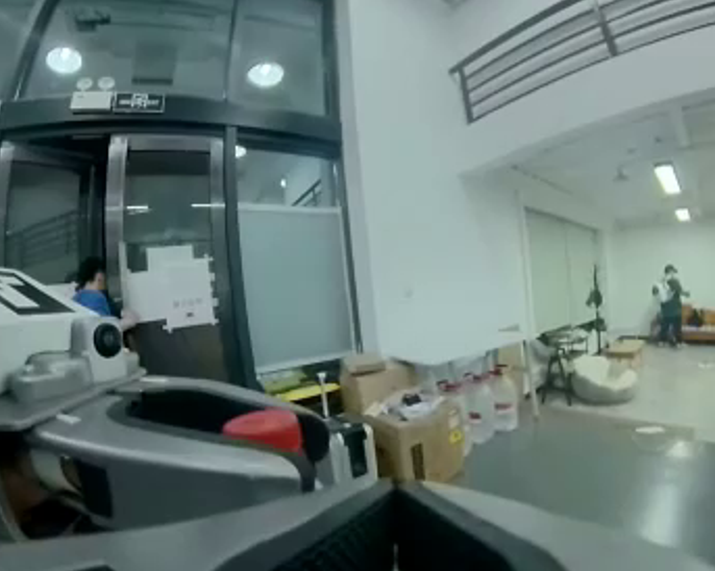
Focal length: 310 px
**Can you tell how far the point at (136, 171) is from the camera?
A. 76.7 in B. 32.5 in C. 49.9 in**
A.

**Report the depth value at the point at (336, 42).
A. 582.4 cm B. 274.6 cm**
B.

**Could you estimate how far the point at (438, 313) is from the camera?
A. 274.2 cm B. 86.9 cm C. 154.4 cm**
A.

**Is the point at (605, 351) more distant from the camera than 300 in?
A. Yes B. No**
B.

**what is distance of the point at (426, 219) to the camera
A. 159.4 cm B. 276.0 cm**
B.

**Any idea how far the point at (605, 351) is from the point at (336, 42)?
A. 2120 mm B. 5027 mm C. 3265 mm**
B.

